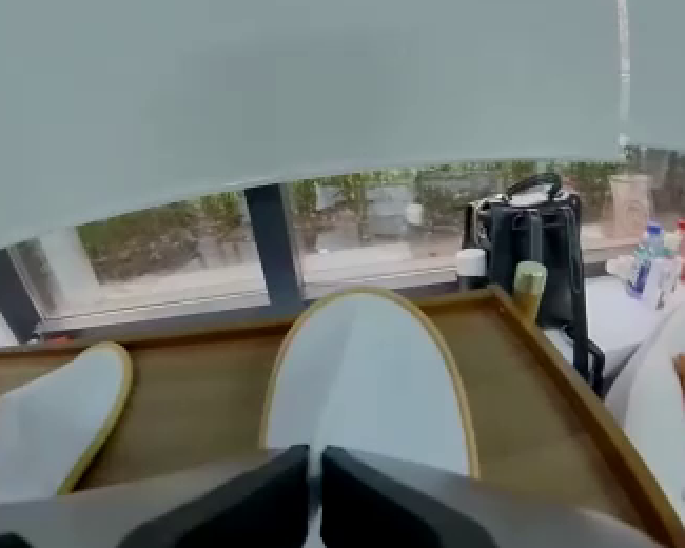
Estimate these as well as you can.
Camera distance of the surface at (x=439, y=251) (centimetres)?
Looks like 99.0 cm.
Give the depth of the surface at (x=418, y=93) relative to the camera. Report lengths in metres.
About 0.538 m.
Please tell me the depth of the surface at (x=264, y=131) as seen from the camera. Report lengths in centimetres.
Somewhere near 54.2 cm.
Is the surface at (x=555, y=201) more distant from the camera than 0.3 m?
Yes
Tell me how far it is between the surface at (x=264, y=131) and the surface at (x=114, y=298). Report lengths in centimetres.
Roughly 82.7 cm.
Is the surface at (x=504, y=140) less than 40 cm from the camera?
No
